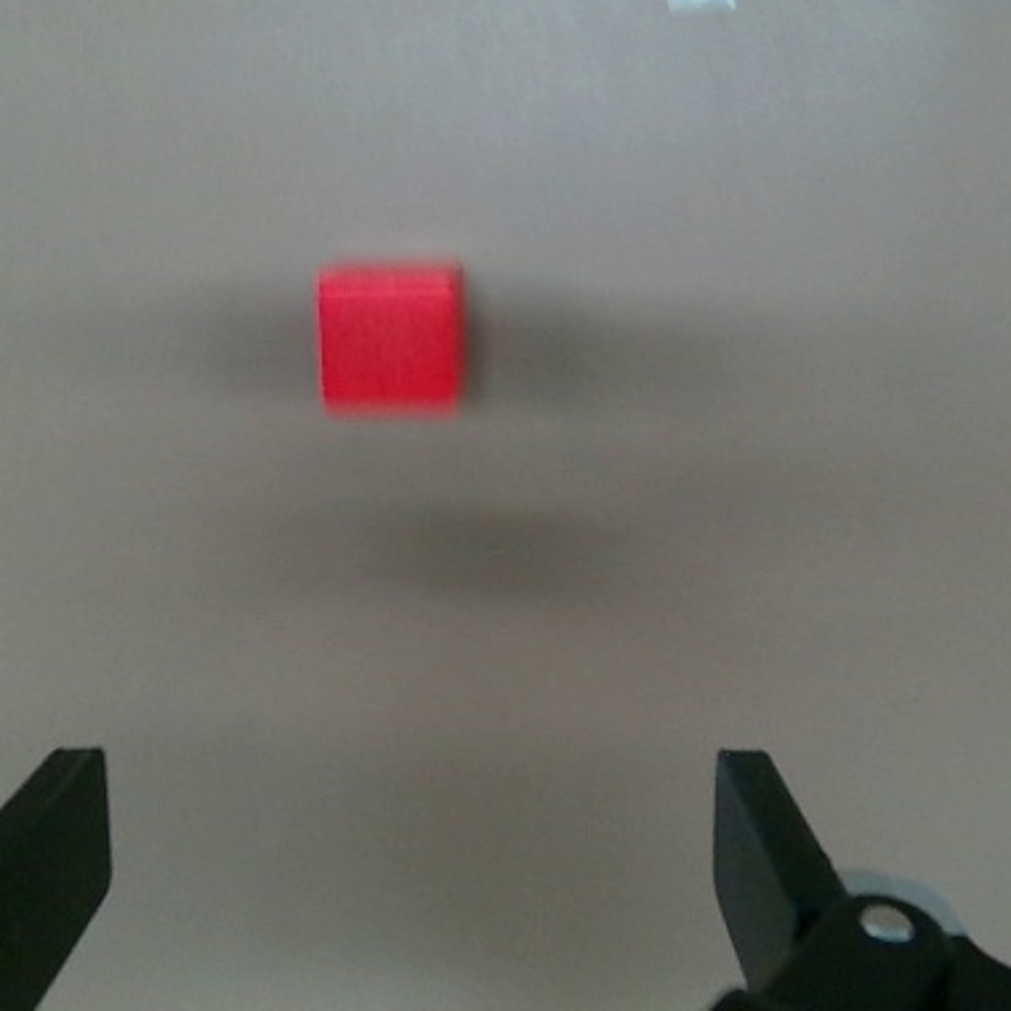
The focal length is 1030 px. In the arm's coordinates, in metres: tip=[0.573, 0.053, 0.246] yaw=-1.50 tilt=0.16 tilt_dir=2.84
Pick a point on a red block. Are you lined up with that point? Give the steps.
Red block: at (392, 317)
Spot straight below the gripper: (491, 387)
Offset right in the image ≈ -0.033 m
Offset up in the image ≈ 0.036 m
Image right, in the arm's axes = (cos(yaw), sin(yaw)) = (cos(-1.50), sin(-1.50)) = (0.071, -0.997)
Image up, in the arm's axes = (-sin(yaw), cos(yaw)) = (0.997, 0.071)
Move = offset right * image right + offset up * image up = -0.033 * (0.071, -0.997) + 0.036 * (0.997, 0.071) = (0.034, 0.035) m
Goal = tip + move = (0.573, 0.053) + (0.034, 0.035) = (0.607, 0.088) m
Length of the move = sqrt(0.034^2 + 0.035^2) = 0.049 m
Lined up (within 0.02 m)? 0.049 >= 0.02, so no
